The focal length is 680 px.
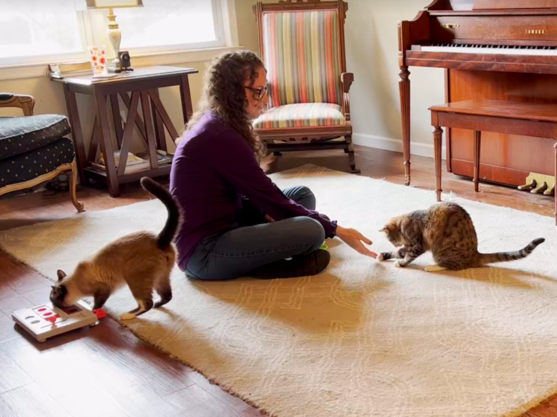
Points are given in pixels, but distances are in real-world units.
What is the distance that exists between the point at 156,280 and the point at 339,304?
65 cm

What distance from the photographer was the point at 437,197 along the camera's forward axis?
3.59 meters

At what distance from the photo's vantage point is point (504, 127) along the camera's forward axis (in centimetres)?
317

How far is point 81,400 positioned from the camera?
1.94 metres

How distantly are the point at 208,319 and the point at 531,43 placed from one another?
202 centimetres

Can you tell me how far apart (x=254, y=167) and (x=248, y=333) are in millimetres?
620

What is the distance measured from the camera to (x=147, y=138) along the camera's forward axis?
4.38 m

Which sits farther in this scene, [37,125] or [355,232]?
[37,125]

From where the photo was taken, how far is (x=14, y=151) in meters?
3.43

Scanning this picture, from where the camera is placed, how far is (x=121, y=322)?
241 centimetres

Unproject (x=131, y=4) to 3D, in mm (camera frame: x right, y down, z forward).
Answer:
(-906, -1262, 4209)

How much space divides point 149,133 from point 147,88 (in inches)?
11.2

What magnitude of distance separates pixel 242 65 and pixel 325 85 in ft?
7.19

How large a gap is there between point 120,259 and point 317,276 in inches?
30.4

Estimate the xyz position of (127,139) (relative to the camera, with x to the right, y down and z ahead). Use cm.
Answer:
(-94, -43, 424)

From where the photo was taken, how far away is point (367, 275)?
2649mm

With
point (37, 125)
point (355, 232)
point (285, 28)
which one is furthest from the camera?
point (285, 28)

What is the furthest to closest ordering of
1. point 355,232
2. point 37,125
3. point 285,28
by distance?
point 285,28 > point 37,125 > point 355,232

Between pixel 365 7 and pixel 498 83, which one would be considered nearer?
pixel 498 83

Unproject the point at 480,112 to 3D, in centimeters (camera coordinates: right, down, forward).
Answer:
(96, -46, 324)

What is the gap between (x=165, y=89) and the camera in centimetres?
490

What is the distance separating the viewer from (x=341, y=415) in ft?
5.73

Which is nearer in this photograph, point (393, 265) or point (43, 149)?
point (393, 265)
